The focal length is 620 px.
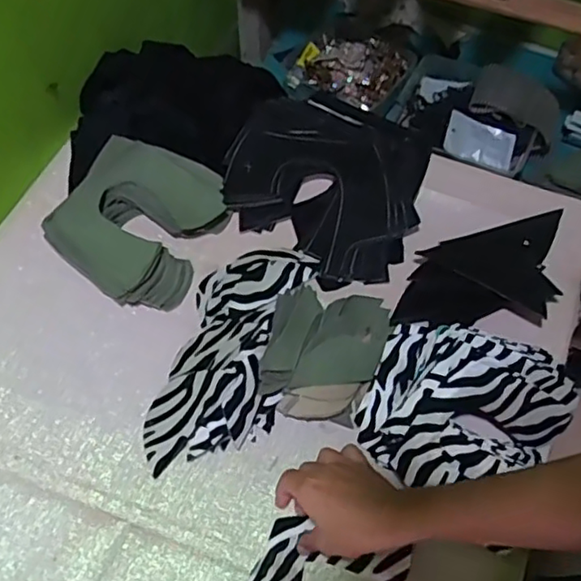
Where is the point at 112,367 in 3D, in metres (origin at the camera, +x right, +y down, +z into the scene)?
(-0.171, 0.075, 0.601)

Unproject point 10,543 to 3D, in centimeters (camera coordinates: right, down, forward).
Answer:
(-23.2, 21.2, 51.6)

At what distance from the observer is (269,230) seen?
692mm

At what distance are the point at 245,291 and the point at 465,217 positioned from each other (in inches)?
10.62

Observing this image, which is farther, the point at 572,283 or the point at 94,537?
the point at 572,283

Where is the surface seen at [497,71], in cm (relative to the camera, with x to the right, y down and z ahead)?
(31.7, -33.2, 94.5)

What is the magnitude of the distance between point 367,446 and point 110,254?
32.0cm

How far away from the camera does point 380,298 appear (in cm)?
65.1

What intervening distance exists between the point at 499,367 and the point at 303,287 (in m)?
0.212

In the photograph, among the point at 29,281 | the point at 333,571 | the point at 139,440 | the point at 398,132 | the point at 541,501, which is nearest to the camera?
the point at 541,501

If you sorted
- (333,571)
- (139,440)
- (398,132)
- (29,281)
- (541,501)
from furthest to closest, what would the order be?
(398,132)
(29,281)
(139,440)
(333,571)
(541,501)

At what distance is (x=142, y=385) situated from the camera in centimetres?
58.7

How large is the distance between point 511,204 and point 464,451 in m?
0.318

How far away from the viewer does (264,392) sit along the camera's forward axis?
22.50 inches

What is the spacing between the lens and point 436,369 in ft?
1.836

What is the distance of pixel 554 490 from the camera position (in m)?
0.391

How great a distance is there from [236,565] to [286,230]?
351 millimetres

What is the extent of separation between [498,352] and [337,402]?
0.516 ft

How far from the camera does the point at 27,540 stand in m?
0.518

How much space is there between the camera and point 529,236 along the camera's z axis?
68.8 centimetres

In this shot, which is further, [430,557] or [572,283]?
[572,283]

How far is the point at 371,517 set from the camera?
0.450 metres
